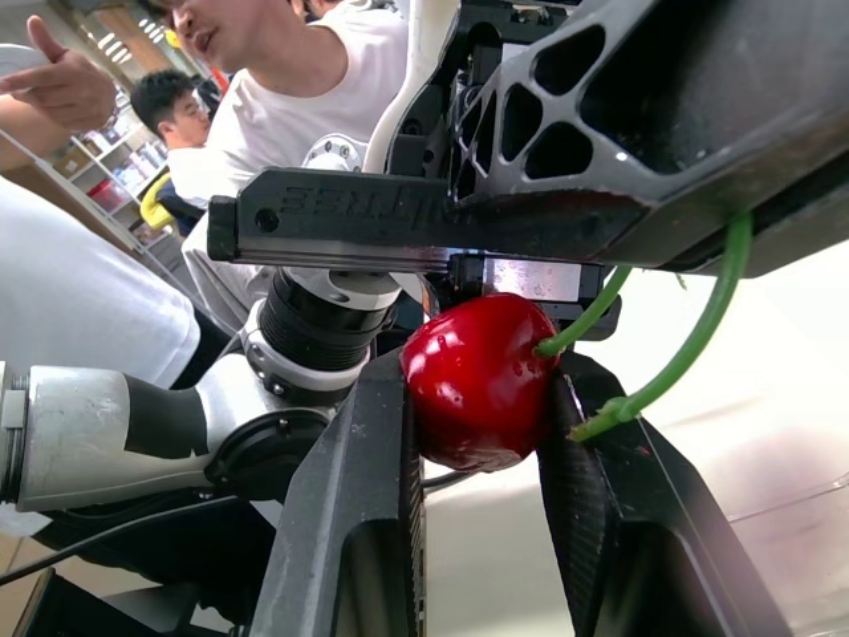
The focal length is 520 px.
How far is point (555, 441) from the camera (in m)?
0.08
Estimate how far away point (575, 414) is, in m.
0.07
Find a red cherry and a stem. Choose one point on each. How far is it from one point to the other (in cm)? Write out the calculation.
Red cherry: at (472, 373), depth: about 7.5 cm
Stem: at (699, 333), depth: about 6.1 cm
Gap across the image: about 2.6 cm
Depth gap = 7.5 - 6.1 = 1.4 cm
Total distance = sqrt(gap across the image^2 + depth gap^2) = sqrt(2.6^2 + 1.4^2) = 3.0 cm
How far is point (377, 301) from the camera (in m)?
0.25
